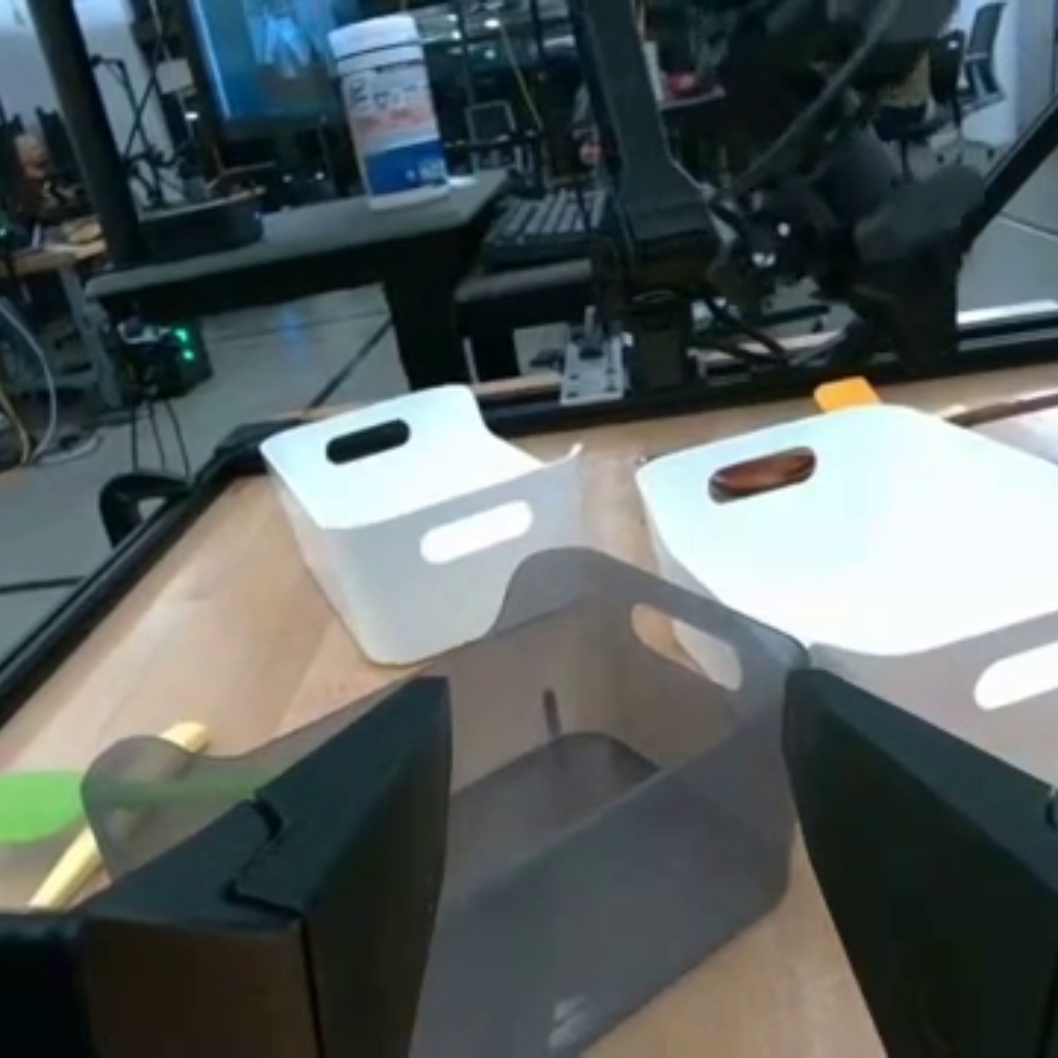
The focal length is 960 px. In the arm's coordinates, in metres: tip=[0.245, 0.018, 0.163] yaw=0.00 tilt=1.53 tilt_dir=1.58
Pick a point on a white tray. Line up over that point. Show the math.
White tray: pixel (956, 545)
Spot straight below the gripper: below the image
Error right in the image: about 0.154 m
Error up in the image: about 0.279 m
Image right, in the arm's axes = (cos(yaw), sin(yaw)) = (cos(0.00), sin(0.00)) = (1.000, 0.000)
Image up, in the arm's axes = (-sin(yaw), cos(yaw)) = (0.000, 1.000)
Move = error right * image right + error up * image up = 0.154 * (1.000, 0.000) + 0.279 * (0.000, 1.000) = (0.154, 0.279) m
New position = tip + move = (0.245, 0.018) + (0.154, 0.279) = (0.399, 0.297) m
Distance to move = sqrt(0.154^2 + 0.279^2) = 0.319 m
Lined up already (within 0.02 m)? 0.319 >= 0.02, so no
